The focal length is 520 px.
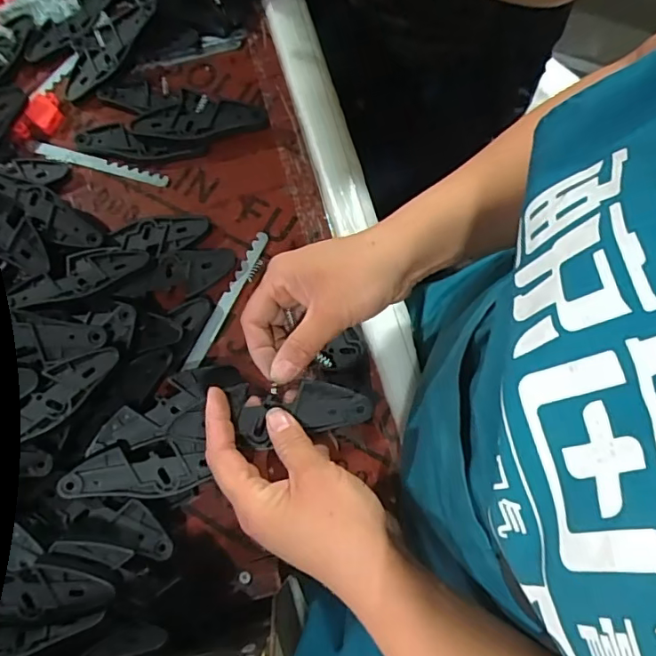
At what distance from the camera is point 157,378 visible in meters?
0.424

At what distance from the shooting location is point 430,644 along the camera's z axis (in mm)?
251

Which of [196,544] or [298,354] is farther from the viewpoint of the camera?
[196,544]

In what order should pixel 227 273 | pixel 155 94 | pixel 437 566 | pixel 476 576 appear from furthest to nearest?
pixel 155 94 → pixel 227 273 → pixel 437 566 → pixel 476 576

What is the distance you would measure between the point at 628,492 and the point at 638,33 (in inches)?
64.23

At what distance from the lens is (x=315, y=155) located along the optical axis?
0.500 m

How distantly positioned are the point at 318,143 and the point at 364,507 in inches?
13.81

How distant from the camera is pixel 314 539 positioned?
10.74 inches

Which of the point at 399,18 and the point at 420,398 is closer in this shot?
the point at 420,398

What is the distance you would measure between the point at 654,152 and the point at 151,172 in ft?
1.453

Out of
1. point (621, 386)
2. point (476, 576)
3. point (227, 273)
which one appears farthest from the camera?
point (227, 273)

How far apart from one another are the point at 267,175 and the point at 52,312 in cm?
22.6

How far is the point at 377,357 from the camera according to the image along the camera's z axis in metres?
0.433

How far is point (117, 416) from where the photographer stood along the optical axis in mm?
404

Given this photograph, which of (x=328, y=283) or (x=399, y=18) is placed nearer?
(x=328, y=283)

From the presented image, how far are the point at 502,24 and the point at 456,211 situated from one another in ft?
1.483

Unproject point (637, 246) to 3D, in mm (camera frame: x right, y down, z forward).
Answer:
(100, -26, 168)

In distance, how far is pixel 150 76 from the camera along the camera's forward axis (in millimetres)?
539

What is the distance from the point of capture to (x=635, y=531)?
15.8cm

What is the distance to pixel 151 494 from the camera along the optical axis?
38.7 centimetres

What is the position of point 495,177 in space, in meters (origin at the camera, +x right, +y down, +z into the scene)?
(0.106, -0.095, 0.329)

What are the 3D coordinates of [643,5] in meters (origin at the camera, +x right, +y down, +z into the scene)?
(0.750, -0.767, 1.240)

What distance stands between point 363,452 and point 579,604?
0.855 ft
